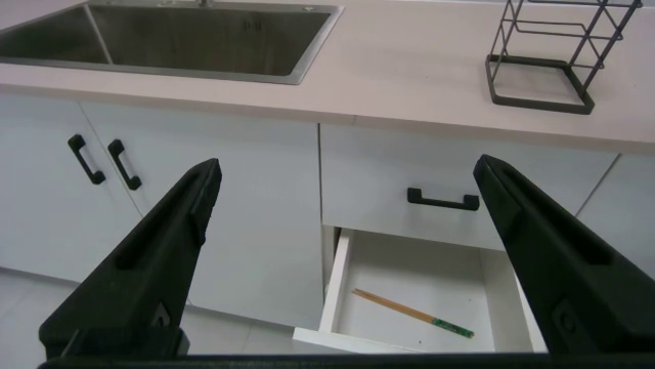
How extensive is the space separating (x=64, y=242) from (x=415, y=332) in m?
0.869

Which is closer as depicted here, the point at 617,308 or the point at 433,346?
the point at 617,308

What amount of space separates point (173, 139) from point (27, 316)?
0.970 metres

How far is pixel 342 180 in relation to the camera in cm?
52.0

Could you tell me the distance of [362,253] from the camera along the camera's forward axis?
29.82 inches

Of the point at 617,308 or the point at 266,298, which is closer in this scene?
the point at 617,308

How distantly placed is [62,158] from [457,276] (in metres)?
0.825

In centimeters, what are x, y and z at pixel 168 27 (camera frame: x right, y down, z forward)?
(-41.2, -42.5, 86.9)

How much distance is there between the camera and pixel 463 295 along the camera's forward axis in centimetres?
68.9

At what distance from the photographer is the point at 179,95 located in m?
0.469

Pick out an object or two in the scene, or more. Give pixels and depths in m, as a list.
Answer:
- white drawer (338,282): 0.562 m
- single wooden chopstick (410,312): 0.664 m

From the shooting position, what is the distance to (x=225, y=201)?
1.985 ft

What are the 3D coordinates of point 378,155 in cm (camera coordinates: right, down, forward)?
(7.4, -4.9, 47.6)

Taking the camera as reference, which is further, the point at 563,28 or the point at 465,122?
the point at 563,28

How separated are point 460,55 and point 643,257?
1.402 ft

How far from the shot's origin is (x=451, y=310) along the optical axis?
0.667m

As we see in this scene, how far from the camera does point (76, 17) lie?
856mm

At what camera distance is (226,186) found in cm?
57.8
